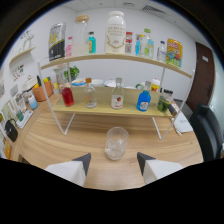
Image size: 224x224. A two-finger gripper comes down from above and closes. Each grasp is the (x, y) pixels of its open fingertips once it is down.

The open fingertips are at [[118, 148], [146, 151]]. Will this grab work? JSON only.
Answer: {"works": false, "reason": "finger_hits_object"}

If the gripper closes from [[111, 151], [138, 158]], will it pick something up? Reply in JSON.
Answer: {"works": false, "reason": "finger_hits_object"}

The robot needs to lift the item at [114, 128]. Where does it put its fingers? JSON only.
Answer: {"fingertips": [[103, 139], [130, 142]]}

